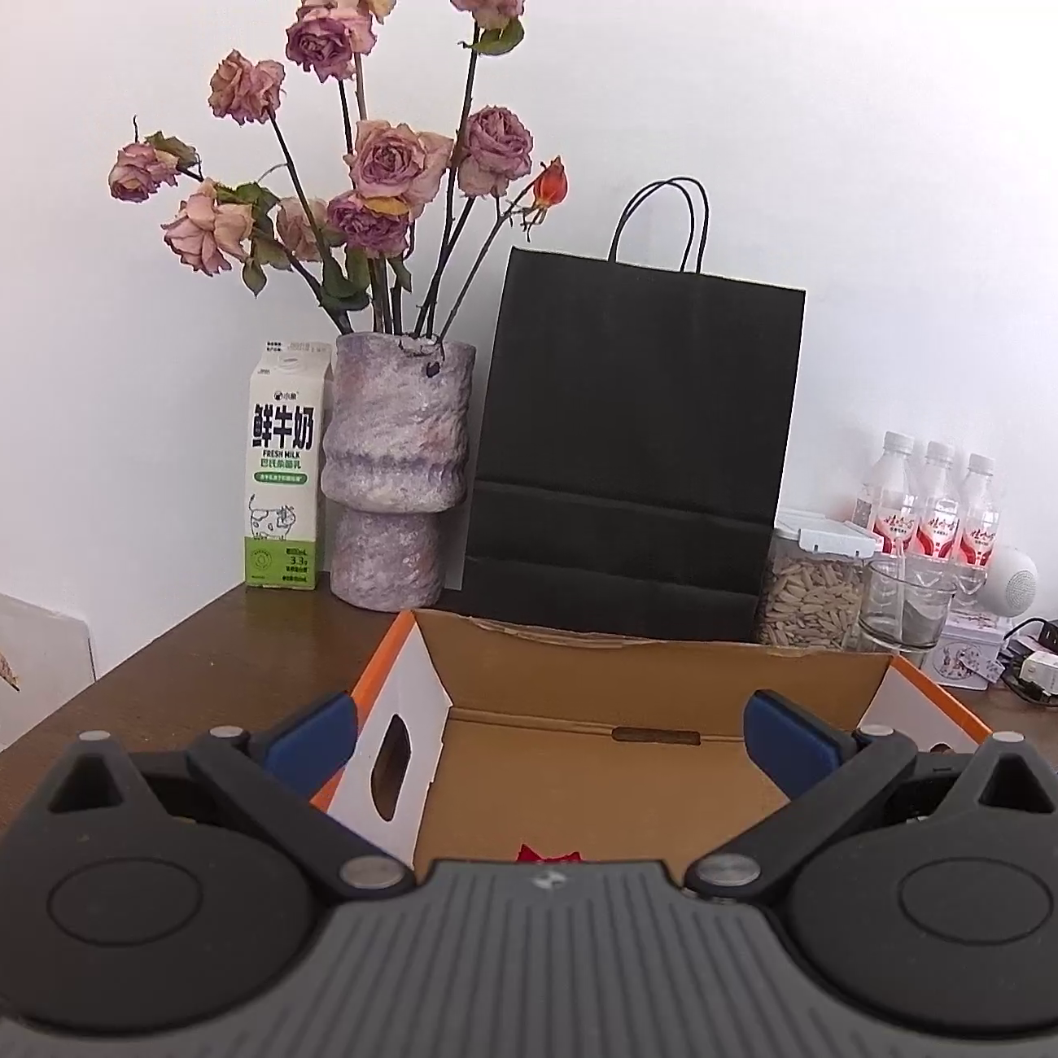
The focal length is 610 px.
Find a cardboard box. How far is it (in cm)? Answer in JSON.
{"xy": [500, 740], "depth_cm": 35.0}
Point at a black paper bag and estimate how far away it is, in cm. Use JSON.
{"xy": [640, 391], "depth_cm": 47.7}
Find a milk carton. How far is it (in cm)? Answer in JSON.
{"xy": [287, 387], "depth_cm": 49.8}
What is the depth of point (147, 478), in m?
0.619
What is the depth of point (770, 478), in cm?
47.6
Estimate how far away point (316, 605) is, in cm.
51.9
